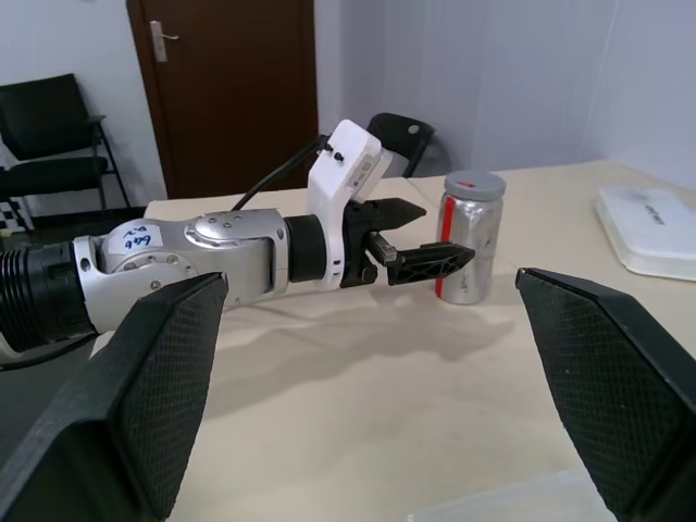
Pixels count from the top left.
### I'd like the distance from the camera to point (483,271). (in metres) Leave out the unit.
0.359

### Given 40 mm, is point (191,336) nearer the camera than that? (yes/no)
no

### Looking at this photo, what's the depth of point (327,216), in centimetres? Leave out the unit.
28.0

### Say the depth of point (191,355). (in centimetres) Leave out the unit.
7.8

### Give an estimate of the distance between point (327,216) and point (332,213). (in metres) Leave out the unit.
0.004

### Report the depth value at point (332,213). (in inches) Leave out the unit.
10.9

